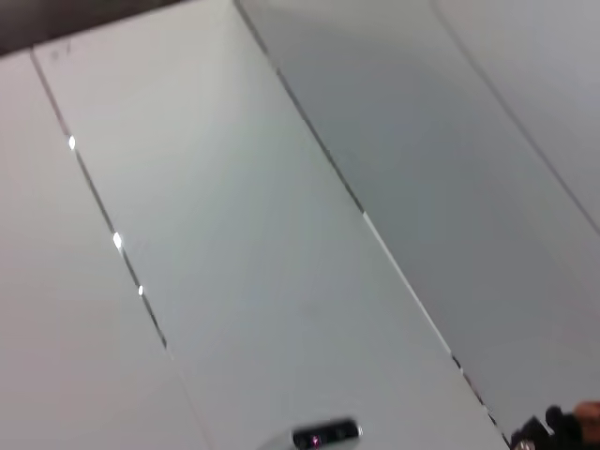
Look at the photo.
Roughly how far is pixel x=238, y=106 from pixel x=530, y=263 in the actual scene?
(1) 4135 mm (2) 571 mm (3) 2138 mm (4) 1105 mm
(2)
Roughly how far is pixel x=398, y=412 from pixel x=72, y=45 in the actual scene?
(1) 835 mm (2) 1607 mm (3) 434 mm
(1)
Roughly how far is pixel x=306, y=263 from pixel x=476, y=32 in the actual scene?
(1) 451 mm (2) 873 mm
(1)
